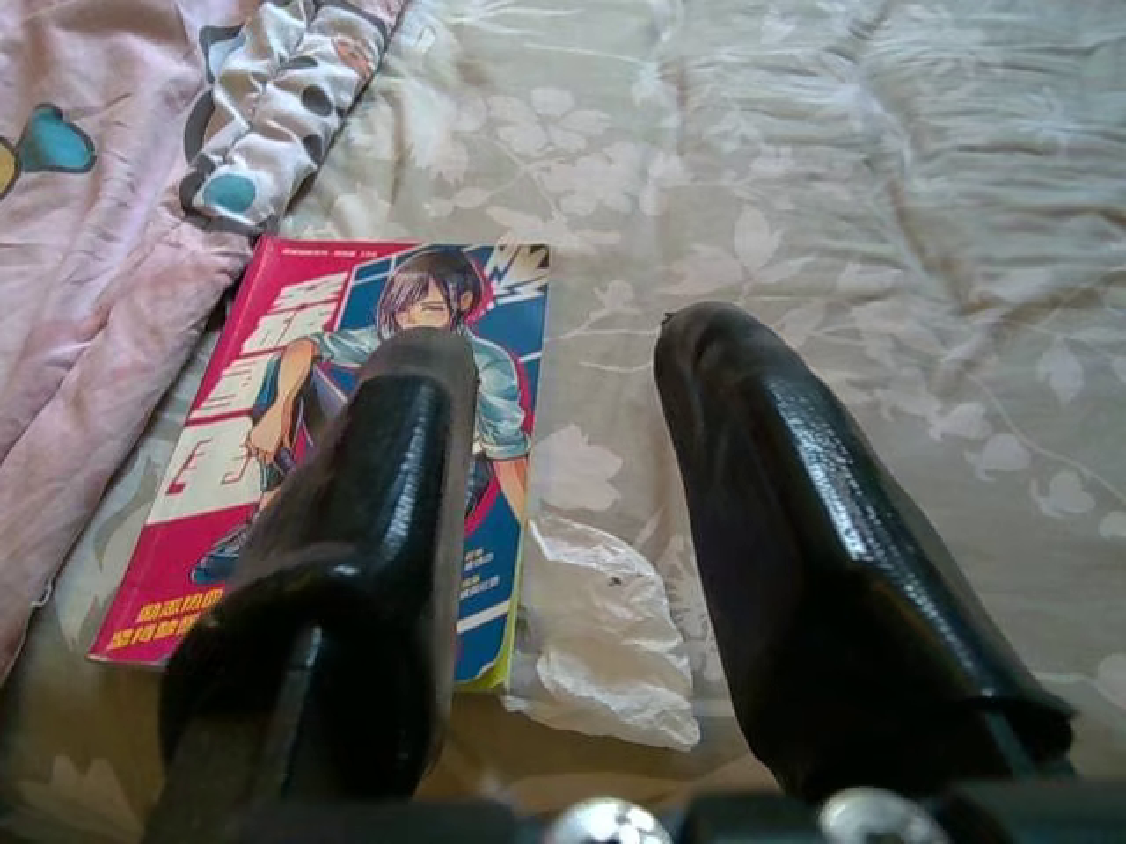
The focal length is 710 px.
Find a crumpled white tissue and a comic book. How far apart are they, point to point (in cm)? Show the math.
Crumpled white tissue: pixel (606, 640), depth ≈ 23.9 cm
Comic book: pixel (275, 408), depth ≈ 28.8 cm
Offset across the image ≈ 15.4 cm
Depth offset = 28.8 - 23.9 = 4.9 cm
Total distance = √(offset across the image² + depth offset²) = √(15.4² + 4.9²) = 16.2 cm
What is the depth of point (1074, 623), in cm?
26.1
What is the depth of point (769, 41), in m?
0.48
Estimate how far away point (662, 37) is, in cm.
47.3
